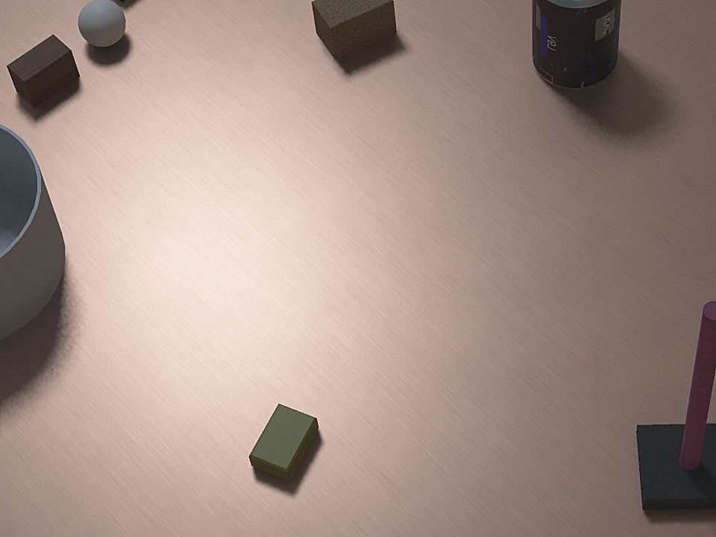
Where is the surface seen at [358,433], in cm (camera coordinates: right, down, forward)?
(0.0, 12.6, 129.1)

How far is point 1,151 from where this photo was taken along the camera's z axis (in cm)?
139.9

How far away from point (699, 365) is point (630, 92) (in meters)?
0.403

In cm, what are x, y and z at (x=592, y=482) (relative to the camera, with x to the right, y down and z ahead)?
(17.4, 15.8, 125.1)

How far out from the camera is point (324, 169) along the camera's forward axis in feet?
4.712

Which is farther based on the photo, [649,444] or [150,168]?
[150,168]

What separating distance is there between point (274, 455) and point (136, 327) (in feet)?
0.579

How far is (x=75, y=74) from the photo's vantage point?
4.962 ft

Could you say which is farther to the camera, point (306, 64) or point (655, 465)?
point (306, 64)

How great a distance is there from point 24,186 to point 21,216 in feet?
0.086

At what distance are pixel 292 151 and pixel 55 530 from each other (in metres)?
0.388

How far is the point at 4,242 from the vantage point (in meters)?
1.416

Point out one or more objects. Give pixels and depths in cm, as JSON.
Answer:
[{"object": "ball", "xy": [101, 22], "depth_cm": 150.3}, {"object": "block", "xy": [283, 441], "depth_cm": 127.2}]

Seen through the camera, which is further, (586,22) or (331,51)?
(331,51)

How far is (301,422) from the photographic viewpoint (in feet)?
4.198

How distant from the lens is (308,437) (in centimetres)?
127.8

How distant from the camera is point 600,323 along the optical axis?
1327mm

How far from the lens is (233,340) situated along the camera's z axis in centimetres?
134.7
